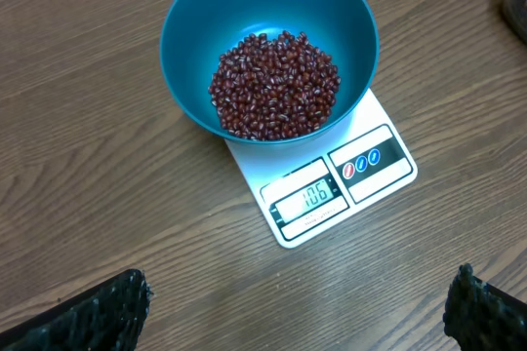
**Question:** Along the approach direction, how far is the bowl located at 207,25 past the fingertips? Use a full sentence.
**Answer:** The approach-axis offset between the TCP and the bowl located at 207,25 is 24.2cm.

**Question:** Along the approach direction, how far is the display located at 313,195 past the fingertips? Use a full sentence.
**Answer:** The approach-axis offset between the TCP and the display located at 313,195 is 19.0cm.

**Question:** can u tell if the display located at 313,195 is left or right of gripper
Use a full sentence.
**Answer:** With respect to the fingers, the display located at 313,195 is located on the right.

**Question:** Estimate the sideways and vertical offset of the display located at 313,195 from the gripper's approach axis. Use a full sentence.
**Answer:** The sideways and vertical offset from the gripper's axis to the display located at 313,195 is 1.0cm right and 7.5cm down.

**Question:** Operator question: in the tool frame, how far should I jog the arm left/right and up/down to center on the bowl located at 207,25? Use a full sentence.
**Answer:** The in-plane displacement from the gripper axis to the bowl located at 207,25 amounts to 8.6cm left and 6.9cm up.

